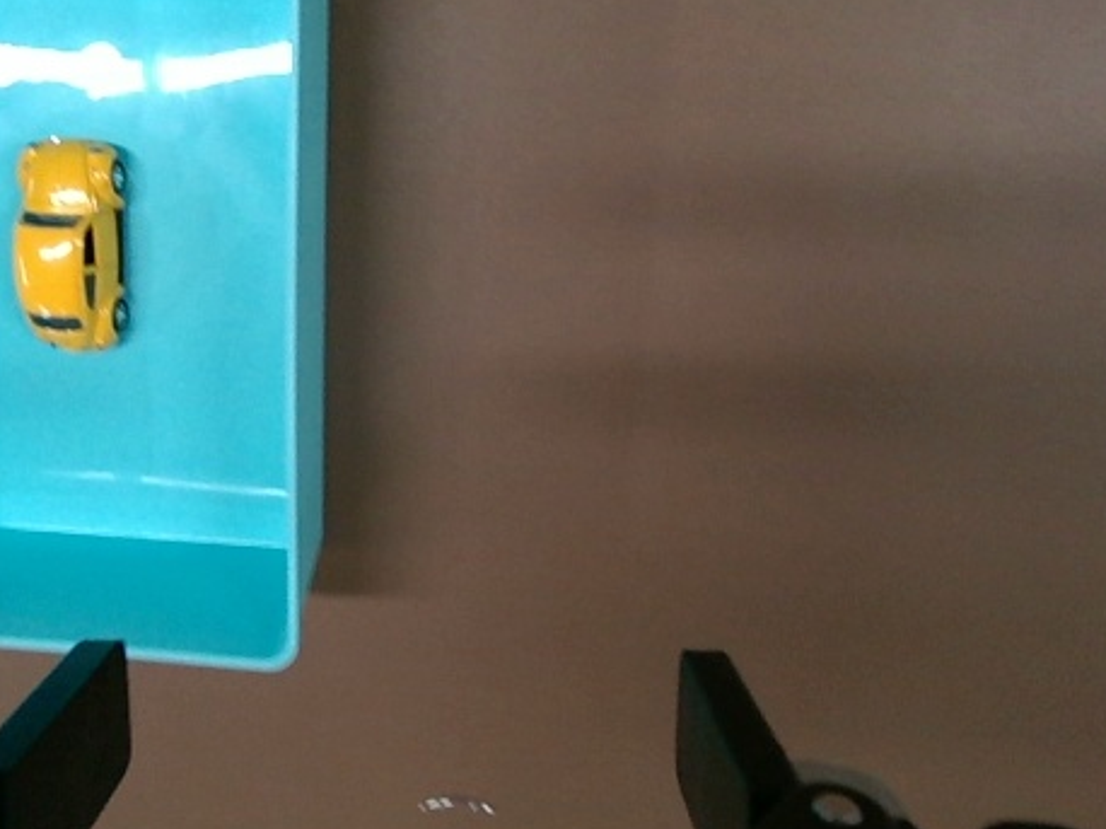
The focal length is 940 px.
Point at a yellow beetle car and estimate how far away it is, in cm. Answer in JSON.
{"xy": [73, 180], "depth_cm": 44.1}
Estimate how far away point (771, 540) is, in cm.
49.3
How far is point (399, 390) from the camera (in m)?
0.49
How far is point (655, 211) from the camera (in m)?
0.46
